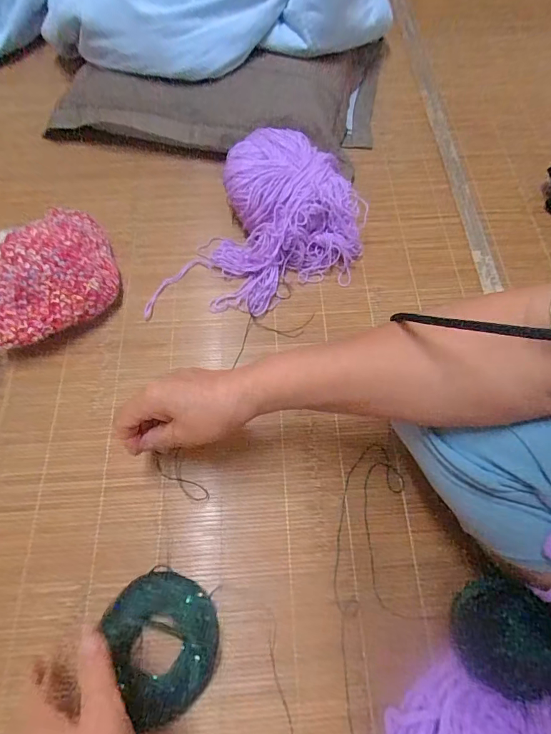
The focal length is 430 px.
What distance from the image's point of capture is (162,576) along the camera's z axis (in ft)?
1.29

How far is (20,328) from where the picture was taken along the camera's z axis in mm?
454

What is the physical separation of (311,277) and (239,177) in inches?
5.95

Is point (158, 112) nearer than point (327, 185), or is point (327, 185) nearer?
point (327, 185)

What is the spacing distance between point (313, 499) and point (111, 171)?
1.703 ft

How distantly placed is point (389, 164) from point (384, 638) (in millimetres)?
594

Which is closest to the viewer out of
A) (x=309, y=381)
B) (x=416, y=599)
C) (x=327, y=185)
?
(x=309, y=381)

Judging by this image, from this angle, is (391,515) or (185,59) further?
(185,59)

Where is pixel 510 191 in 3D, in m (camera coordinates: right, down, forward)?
(0.347, -0.262, 0.619)

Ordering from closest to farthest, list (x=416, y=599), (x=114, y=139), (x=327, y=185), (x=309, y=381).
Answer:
(x=309, y=381) < (x=416, y=599) < (x=327, y=185) < (x=114, y=139)

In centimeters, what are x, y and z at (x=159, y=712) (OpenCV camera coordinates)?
(-9.3, 27.7, 35.6)

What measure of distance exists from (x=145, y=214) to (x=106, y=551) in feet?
1.38

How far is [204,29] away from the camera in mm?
530

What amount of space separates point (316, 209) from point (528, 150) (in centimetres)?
41.4

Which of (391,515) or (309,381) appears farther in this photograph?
(391,515)

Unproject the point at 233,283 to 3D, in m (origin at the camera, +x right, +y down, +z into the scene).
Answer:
(-0.053, -0.106, 0.531)

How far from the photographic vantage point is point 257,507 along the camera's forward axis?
1.416 ft

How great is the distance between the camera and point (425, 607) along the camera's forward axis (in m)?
0.40

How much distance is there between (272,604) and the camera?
0.40 m

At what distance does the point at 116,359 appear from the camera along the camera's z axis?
49.1 centimetres

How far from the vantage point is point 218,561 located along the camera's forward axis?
1.341ft

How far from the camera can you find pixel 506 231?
0.58m

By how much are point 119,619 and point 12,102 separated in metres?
0.77
